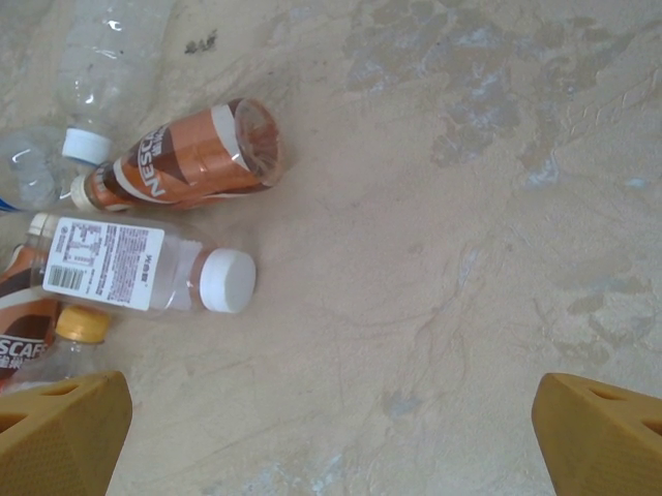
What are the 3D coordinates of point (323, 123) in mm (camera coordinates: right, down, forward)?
(-4, -86, 287)

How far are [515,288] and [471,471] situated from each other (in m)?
0.105

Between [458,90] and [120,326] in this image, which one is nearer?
[458,90]

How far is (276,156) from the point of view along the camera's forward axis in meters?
0.267

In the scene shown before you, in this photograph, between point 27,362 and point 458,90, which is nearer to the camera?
point 458,90

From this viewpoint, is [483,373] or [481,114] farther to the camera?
[481,114]

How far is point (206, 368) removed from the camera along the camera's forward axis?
280 millimetres

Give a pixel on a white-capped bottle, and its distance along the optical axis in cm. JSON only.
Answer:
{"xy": [145, 271], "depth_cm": 25.8}

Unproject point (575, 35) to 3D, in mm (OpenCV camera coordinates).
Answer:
(152, -129, 248)

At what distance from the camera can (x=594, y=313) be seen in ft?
0.721

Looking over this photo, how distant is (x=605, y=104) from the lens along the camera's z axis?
0.775 feet

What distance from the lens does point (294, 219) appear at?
280mm

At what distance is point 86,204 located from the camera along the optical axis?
300mm

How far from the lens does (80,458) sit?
0.078m

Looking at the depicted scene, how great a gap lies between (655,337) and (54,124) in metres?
0.472

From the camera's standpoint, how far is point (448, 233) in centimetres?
25.0

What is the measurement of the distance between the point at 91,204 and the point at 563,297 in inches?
12.56

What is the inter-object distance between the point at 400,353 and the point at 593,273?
0.116m

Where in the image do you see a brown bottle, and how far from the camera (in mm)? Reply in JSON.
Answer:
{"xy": [186, 160], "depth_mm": 241}
